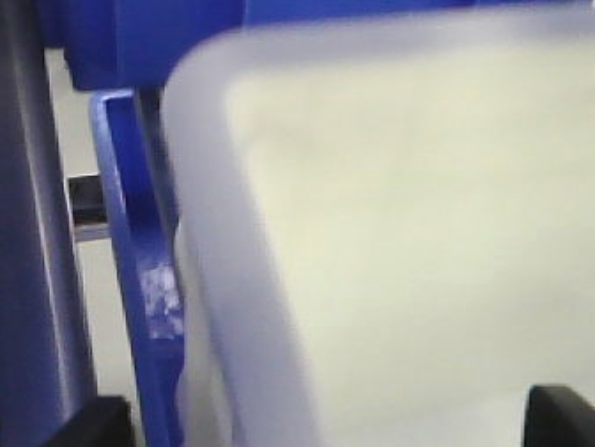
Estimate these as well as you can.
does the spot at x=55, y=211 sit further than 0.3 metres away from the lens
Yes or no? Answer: yes
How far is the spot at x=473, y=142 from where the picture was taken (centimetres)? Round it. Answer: 26 centimetres
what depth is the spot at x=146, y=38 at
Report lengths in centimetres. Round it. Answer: 48 centimetres
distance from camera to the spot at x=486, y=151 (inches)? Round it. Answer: 11 inches
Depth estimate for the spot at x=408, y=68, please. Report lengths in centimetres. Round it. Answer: 23 centimetres
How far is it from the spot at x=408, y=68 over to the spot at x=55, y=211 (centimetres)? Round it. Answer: 26 centimetres
